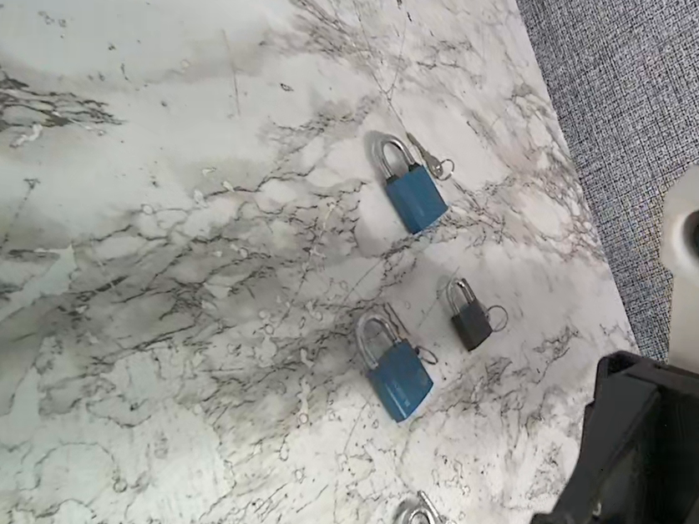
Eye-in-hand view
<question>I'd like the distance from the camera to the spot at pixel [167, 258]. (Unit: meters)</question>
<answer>~0.303 m</answer>
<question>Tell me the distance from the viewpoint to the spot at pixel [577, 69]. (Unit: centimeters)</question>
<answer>~74.7 cm</answer>
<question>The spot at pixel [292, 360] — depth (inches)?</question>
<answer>~12.8 in</answer>
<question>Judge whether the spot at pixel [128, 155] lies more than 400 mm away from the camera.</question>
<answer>Nope</answer>
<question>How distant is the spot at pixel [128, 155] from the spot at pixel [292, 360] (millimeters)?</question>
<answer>~121 mm</answer>
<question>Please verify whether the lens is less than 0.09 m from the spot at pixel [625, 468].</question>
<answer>Nope</answer>
